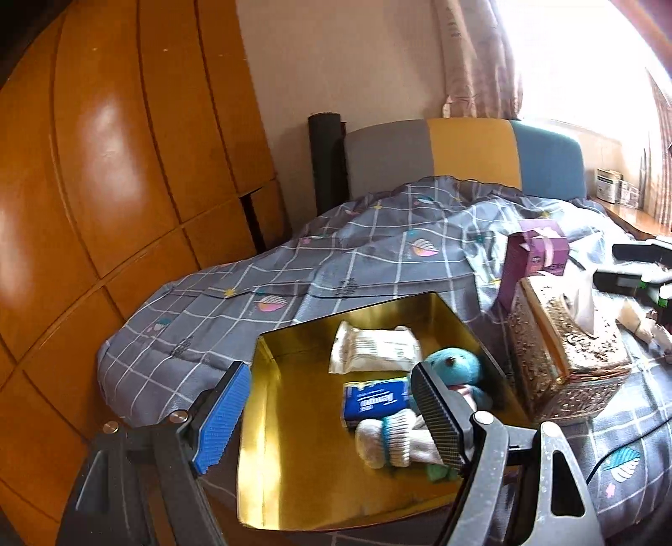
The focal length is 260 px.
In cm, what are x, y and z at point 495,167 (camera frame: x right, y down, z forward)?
(66.4, -50.4, 79.4)

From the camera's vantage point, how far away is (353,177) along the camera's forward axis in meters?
1.056

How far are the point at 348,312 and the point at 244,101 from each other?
4.524 feet

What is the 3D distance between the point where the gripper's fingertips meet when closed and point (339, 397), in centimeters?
20.6

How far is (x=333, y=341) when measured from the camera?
391 mm

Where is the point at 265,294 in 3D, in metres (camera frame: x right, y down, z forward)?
(-0.144, 0.003, 0.566)

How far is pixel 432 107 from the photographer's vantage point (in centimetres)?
95.0

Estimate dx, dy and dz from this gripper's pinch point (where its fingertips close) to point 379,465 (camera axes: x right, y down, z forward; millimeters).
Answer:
(47, 132, 75)

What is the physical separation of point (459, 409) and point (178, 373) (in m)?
0.471

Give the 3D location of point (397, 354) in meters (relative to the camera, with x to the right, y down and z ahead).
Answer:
(0.085, 0.078, 0.312)

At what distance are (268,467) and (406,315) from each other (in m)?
0.286

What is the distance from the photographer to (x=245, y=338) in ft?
1.507

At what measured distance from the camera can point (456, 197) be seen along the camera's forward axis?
86.7cm

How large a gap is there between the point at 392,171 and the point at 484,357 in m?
0.942

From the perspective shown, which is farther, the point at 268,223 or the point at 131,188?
the point at 268,223

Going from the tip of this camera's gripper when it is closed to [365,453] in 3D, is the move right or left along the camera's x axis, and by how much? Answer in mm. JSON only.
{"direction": "right", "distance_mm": 33}

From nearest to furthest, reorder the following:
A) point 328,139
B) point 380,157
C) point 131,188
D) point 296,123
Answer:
point 131,188
point 380,157
point 328,139
point 296,123

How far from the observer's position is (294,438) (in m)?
0.272

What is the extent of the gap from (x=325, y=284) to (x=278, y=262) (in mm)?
222

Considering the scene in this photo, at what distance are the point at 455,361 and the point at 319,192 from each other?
1140mm

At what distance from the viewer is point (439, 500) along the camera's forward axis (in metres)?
0.171

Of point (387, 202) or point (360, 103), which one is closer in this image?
point (387, 202)

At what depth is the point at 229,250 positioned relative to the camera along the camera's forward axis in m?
1.090

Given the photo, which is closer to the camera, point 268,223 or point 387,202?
point 387,202

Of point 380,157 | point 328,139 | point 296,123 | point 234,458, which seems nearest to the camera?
point 234,458

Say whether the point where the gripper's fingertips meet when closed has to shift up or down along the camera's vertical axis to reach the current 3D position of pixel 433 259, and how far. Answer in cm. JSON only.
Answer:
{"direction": "up", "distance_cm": 11.1}

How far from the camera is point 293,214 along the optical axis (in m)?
1.550
